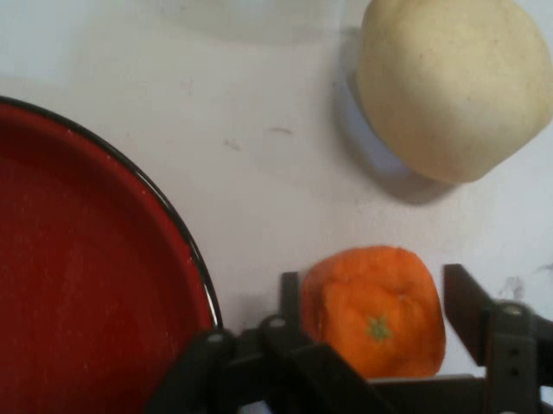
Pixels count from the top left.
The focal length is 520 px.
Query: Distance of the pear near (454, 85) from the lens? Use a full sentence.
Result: From the viewpoint of this photo, the pear near (454, 85) is 0.190m away.
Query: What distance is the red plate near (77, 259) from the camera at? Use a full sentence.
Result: The distance between the lens and the red plate near (77, 259) is 0.233m.
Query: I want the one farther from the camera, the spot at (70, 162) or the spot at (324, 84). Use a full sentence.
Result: Depth comparison of the spot at (70, 162) and the spot at (324, 84): the farther is the spot at (324, 84).
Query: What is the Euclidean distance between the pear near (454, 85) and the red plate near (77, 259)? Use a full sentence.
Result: The actual distance between the pear near (454, 85) and the red plate near (77, 259) is close to 0.172m.
